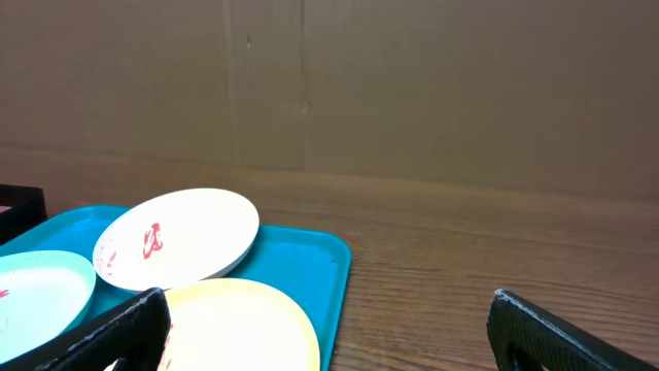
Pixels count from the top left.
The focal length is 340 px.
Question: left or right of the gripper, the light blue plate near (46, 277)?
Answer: Compared with the jaws, the light blue plate near (46, 277) is off to the left.

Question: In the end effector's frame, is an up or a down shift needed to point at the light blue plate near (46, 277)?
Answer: In the end effector's frame, the vertical direction toward the light blue plate near (46, 277) is down.

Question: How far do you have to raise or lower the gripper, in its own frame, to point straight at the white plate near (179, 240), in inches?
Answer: For the arm to point straight at the white plate near (179, 240), its up/down shift in gripper coordinates is 6.4 in down.

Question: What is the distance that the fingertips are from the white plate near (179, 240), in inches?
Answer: Distance from the claw tips to the white plate near (179, 240) is estimated at 14.4 in.

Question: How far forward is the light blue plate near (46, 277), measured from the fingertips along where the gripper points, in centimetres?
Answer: The gripper's remaining advance to be level with the light blue plate near (46, 277) is 21.0 cm.

